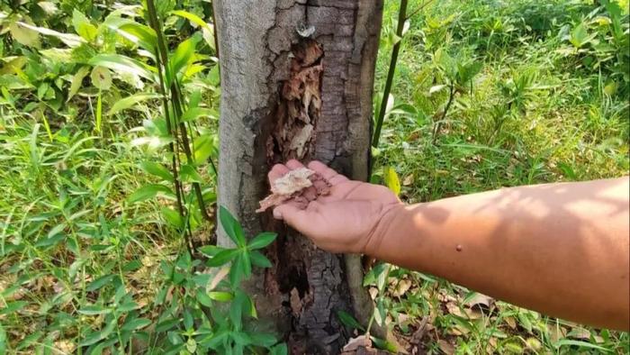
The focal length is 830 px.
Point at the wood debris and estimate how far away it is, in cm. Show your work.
Pixel: (295, 188)
Opposite edges: (259, 202), (325, 179)
Size in the image = √((325 - 259)² + (202 - 179)²) = 70 px
True size ≈ 9.1 cm
Depth = focal length · true size / size in the image = 830 · 9.1 / 70 = 107.9 cm
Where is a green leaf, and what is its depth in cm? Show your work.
Pixel: (57, 34)
Opposite edges: (18, 22), (84, 42)
Size in the image = √((84 - 18)² + (42 - 22)²) = 69 px
True size ≈ 13.9 cm
Depth = focal length · true size / size in the image = 830 · 13.9 / 69 = 167.2 cm
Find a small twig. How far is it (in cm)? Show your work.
Pixel: (445, 113)
Opposite edges: (433, 143), (454, 83)
Size in the image = √((454 - 433)² + (143 - 83)²) = 64 px
True size ≈ 12.8 cm
Depth = focal length · true size / size in the image = 830 · 12.8 / 64 = 166.0 cm
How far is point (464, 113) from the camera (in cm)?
175.1
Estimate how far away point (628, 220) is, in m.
0.87
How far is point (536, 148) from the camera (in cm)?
166.1
